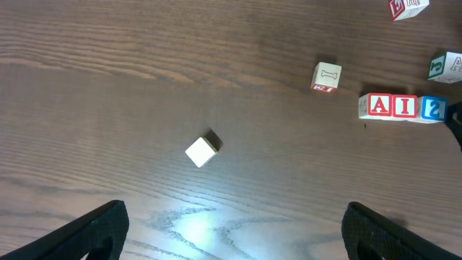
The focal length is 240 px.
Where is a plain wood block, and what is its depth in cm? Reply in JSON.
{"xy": [201, 152], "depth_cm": 31.9}
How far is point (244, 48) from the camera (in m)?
0.35
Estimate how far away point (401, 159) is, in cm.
32.0
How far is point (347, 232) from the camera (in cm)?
9.1
